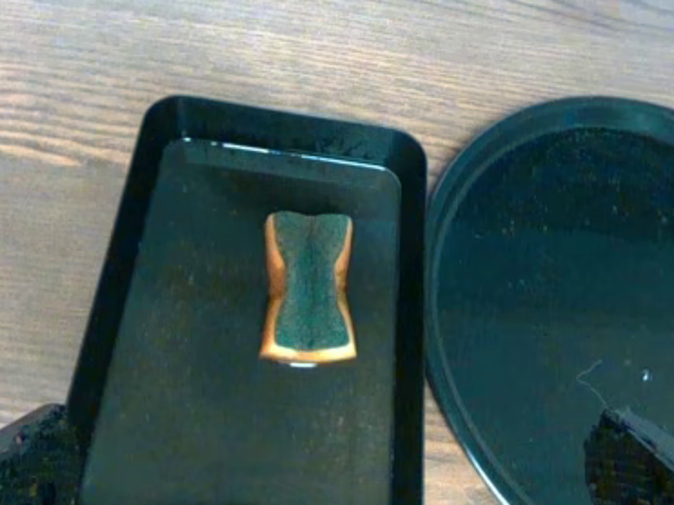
the small rectangular black tray at pixel column 253, row 455 left-right relation to gripper:
left
fingertips to the small rectangular black tray at pixel column 253, row 455 along approach axis (cm):
17
